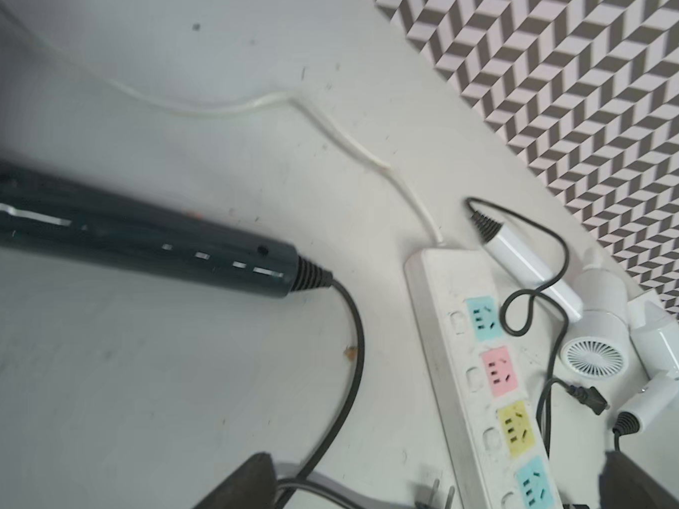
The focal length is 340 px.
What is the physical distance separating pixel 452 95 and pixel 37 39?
0.399 m

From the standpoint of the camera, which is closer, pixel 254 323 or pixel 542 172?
pixel 254 323

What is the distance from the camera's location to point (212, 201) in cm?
24.7

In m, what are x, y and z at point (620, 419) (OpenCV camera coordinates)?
(0.333, 0.186, 0.331)

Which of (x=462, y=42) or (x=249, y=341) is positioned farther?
(x=462, y=42)

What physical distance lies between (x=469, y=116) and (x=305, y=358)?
1.295 feet

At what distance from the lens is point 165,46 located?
0.283 metres

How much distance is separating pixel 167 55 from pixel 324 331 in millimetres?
216

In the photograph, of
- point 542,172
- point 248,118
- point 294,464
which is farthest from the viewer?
point 542,172

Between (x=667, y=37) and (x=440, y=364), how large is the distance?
17.12 inches

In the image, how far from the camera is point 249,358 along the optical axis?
0.215m

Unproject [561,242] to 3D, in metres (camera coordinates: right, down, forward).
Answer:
(0.331, -0.018, 0.445)

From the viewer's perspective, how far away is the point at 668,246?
47.9cm

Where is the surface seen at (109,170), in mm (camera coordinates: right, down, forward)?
(-126, -44, 228)

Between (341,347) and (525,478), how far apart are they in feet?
0.549

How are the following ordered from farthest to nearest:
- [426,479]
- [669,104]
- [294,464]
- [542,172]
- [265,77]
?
[542,172] > [669,104] > [265,77] > [426,479] > [294,464]

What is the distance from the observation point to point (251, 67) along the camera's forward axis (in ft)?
1.027

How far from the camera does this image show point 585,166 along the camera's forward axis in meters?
0.452

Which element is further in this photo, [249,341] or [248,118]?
[248,118]

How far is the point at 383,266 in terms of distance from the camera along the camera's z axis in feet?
0.940

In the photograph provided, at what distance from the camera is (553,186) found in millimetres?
494

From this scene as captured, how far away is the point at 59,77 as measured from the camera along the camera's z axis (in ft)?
0.788

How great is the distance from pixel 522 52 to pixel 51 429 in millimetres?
517
